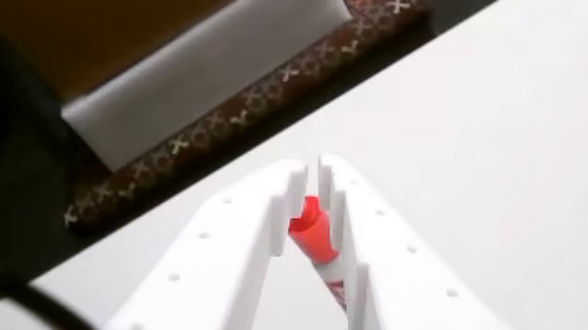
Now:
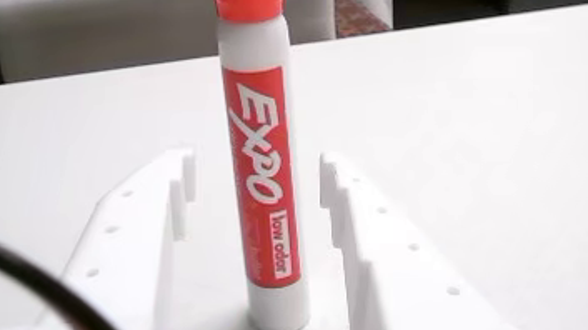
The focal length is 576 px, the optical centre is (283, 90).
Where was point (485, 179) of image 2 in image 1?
[500, 194]
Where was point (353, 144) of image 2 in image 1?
[402, 188]
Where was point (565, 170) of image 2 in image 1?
[553, 170]
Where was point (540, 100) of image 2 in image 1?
[524, 103]
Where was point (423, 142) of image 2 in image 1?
[450, 171]
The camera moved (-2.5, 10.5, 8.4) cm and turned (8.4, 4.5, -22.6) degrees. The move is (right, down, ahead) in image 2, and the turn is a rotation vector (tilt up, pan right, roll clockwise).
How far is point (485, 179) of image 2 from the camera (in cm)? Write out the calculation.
Match in image 1: (500, 194)
Lens distortion: small
With the camera's turn undone = (500, 194) rotated by (-8.4, -4.5, 22.6) degrees = (386, 348)
Shift in y = 348 - 179 = 169 px
Pixels from centre = 348 - 90 = 258 px
Depth = (focal length * move down - pixels from centre * move ahead) / shift = (576 * 10.5 - 258 * 8.4) / 169 = (6048 - 2167.2) / 169 = 3880.8 / 169 = 23.0 cm
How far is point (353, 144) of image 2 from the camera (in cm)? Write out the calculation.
Match in image 1: (402, 188)
Lens distortion: small
With the camera's turn undone = (402, 188) rotated by (-8.4, -4.5, 22.6) degrees = (296, 305)
Shift in y = 305 - 144 = 161 px
Pixels from centre = 305 - 90 = 215 px
Depth = (focal length * move down - pixels from centre * move ahead) / shift = (576 * 10.5 - 215 * 8.4) / 161 = (6048 - 1806) / 161 = 4242 / 161 = 26.3 cm
